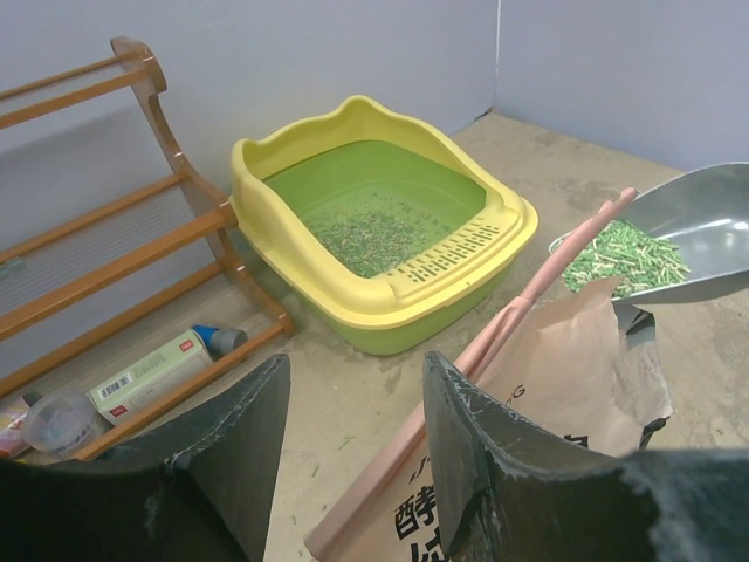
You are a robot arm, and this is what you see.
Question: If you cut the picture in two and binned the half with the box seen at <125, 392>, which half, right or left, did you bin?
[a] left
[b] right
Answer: a

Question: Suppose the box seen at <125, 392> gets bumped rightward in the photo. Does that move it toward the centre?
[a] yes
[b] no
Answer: a

